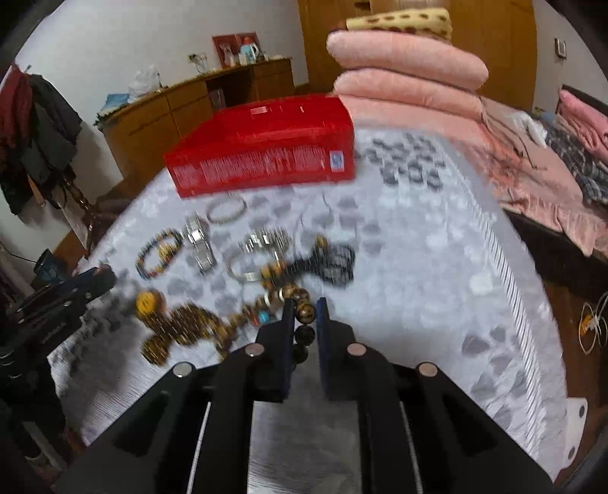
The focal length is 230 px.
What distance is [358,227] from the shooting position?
8.53 inches

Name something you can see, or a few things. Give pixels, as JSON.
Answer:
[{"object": "brown bead bracelet", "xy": [304, 312]}]

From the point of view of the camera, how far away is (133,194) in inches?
58.66

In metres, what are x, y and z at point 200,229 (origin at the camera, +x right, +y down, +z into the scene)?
(-0.111, -0.021, 0.229)

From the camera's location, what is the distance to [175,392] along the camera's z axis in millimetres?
53

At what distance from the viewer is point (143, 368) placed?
0.441 ft

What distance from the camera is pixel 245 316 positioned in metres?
0.158

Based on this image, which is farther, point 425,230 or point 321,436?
point 425,230

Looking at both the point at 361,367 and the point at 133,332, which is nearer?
the point at 361,367

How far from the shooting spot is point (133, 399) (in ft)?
0.376

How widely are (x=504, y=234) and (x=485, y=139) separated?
0.619 meters

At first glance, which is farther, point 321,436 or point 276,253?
point 276,253

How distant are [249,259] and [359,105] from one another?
2.580 feet

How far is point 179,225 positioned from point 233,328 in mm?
167

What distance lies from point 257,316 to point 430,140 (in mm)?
414

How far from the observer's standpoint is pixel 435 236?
0.648ft

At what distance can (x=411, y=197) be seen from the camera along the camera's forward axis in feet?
0.786

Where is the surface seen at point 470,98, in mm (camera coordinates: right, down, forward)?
(634, -577, 583)
